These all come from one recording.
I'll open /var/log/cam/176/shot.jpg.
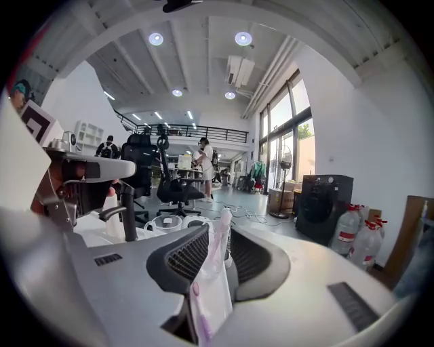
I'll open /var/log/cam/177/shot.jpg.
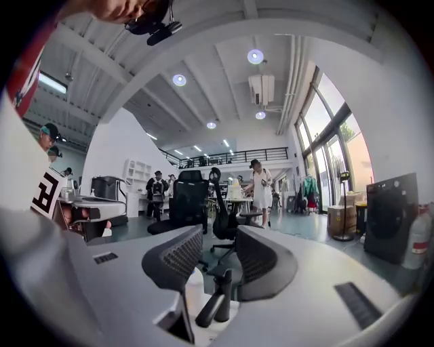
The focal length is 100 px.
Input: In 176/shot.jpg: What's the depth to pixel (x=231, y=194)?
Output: About 3.87 meters
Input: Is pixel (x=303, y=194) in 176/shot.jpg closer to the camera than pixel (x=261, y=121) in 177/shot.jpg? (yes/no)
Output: Yes
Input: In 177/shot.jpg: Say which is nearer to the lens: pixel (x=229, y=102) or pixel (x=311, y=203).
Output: Pixel (x=311, y=203)
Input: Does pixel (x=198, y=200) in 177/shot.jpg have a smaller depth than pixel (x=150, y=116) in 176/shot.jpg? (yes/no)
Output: Yes
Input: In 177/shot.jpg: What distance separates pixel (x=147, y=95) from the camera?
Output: About 4.24 meters
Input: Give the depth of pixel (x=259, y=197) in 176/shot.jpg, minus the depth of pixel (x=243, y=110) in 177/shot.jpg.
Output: -2.08 meters
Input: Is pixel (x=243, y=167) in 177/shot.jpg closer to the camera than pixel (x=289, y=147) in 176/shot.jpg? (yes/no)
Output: No
